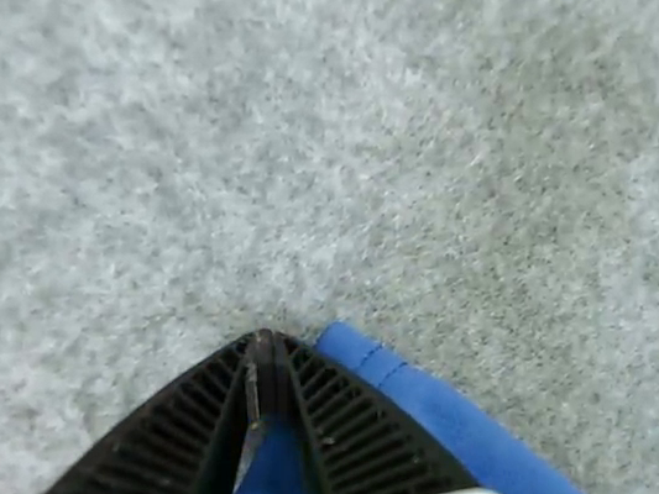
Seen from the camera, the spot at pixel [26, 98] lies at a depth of 0.099 m.
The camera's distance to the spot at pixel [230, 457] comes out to 0.100 m.
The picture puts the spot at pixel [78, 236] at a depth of 0.106 m.
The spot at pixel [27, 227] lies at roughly 0.103 m from the camera.
